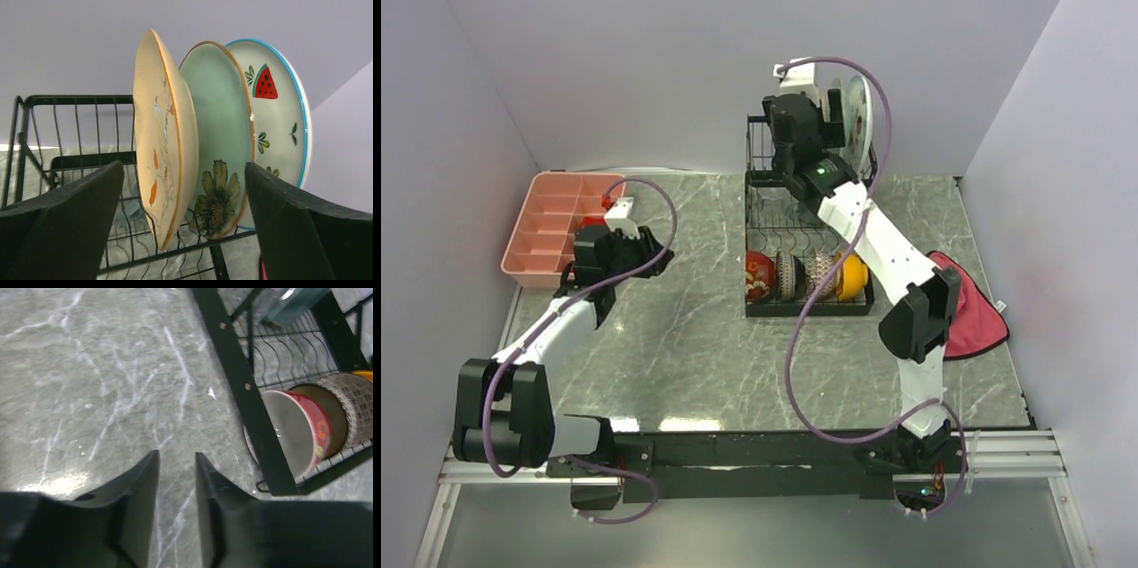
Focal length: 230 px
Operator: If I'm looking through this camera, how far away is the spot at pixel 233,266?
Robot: 47.1 centimeters
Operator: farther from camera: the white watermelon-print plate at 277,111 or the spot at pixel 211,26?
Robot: The spot at pixel 211,26
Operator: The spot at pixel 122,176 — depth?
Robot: 15.0 centimeters
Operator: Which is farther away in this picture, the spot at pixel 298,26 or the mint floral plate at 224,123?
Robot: The spot at pixel 298,26
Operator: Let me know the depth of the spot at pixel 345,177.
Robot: 53.3 centimeters
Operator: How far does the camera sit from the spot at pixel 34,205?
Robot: 7.7 centimeters
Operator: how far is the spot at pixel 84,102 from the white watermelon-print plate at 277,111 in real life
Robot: 23.3 centimeters
